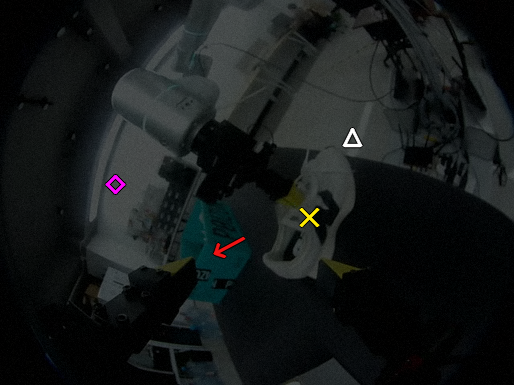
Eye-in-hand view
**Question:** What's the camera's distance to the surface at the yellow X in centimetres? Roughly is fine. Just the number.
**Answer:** 28

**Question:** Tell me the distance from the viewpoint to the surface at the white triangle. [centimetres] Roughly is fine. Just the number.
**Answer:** 127

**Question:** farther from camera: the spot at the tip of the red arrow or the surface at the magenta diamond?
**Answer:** surface at the magenta diamond

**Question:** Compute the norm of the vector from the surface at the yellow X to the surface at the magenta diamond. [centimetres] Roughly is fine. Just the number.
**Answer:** 356

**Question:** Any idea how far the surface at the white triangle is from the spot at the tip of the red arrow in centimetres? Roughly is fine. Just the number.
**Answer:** 142

